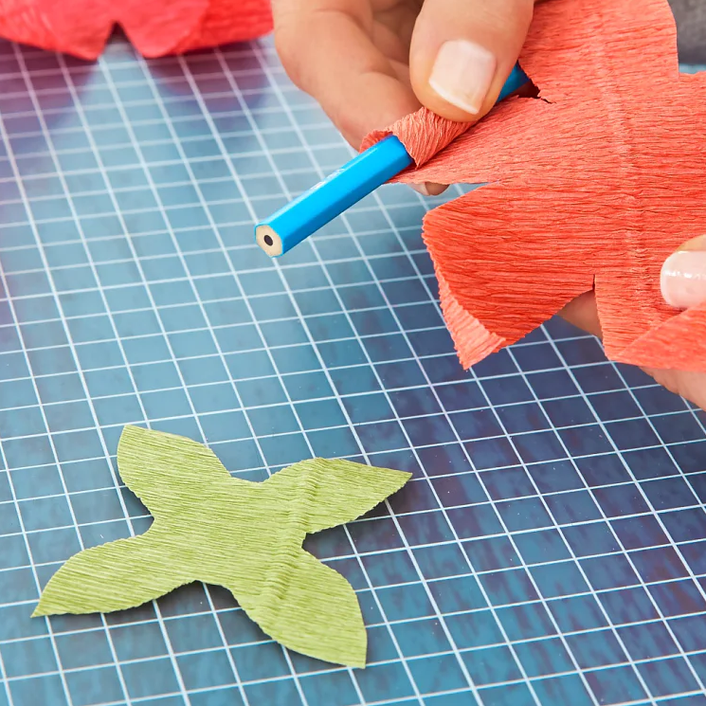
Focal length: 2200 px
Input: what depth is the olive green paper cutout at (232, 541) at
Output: 52.6 cm
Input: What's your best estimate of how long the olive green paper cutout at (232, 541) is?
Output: 8.3 cm
